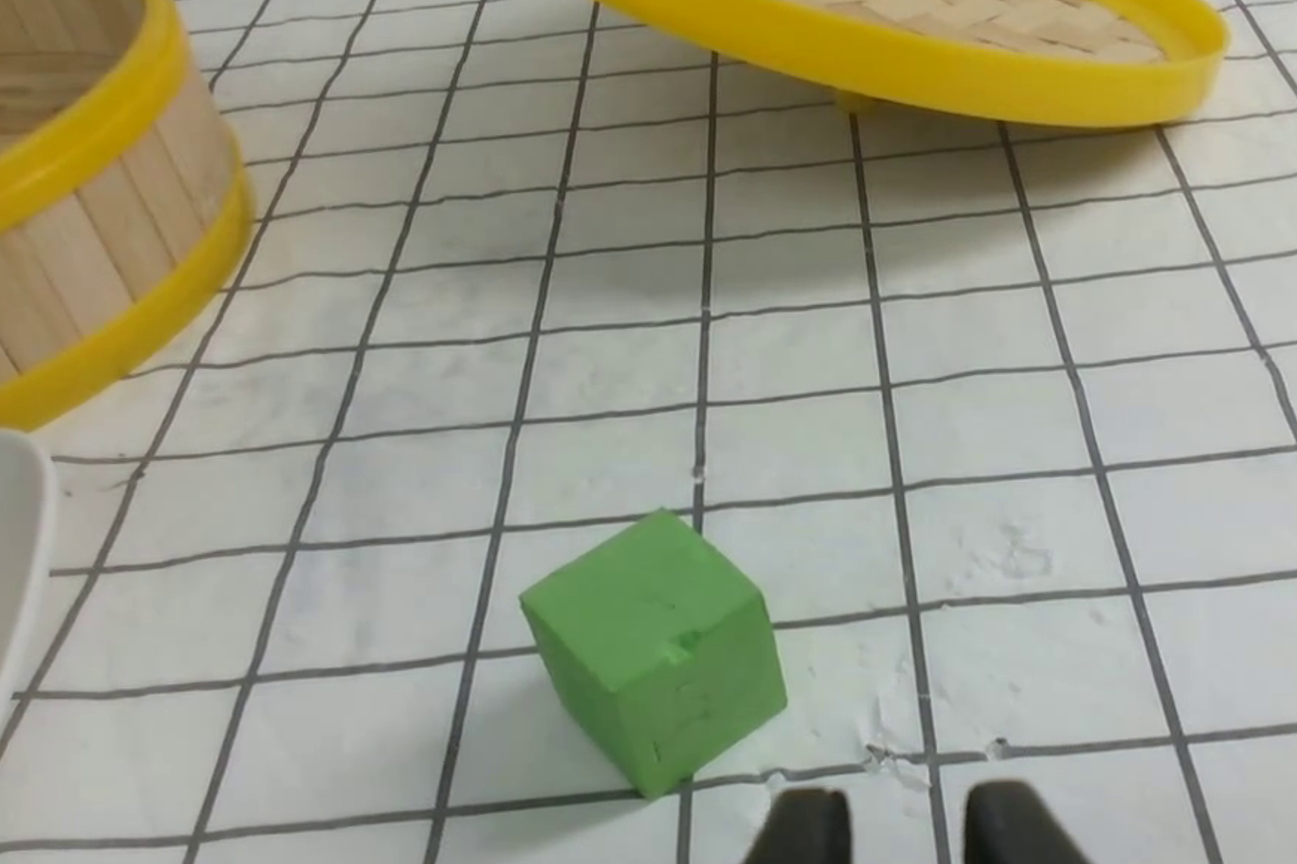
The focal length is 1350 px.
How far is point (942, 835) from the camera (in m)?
0.25
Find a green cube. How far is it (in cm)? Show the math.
Location: (649, 622)
Opposite edges: (592, 550), (731, 744)
Apparent size = sqrt((731 - 592)^2 + (744 - 550)^2) = 239 px
Real size ≈ 4.7 cm
Depth = focal length * real size / apparent size = 1350 * 4.7 / 239 = 26.5 cm
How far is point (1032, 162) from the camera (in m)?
0.43
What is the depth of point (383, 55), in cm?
53.6
